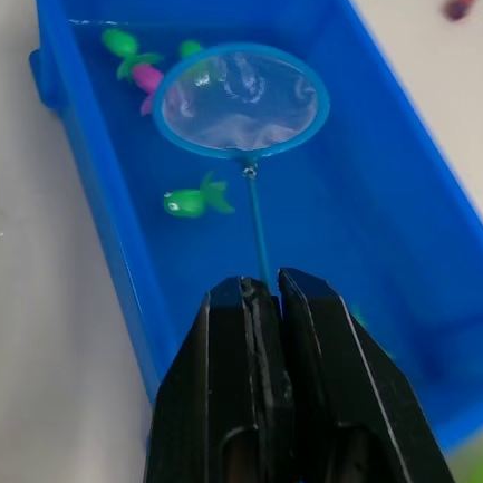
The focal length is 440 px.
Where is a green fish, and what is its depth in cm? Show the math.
Location: (184, 203)
Edges: (164, 200), (225, 191)
Apparent size = sqrt((225 - 164)**2 + (200 - 191)**2) = 62 px
Real size ~ 3.5 cm
Distance from the camera = focal length * real size / apparent size = 440 * 3.5 / 62 = 24.8 cm
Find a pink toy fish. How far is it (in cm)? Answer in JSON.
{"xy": [147, 76], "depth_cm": 25.8}
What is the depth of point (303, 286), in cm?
7.8
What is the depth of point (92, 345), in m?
0.222
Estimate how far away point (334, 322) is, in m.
0.069
